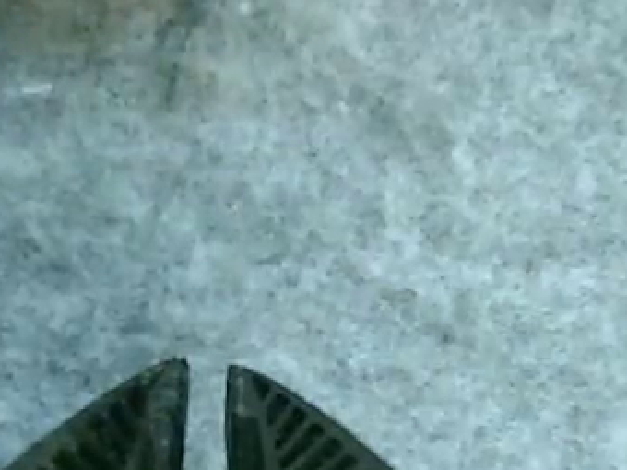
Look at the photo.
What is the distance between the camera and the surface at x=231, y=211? Approx. 129 millimeters.
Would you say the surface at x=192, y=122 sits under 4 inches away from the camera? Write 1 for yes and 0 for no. 0
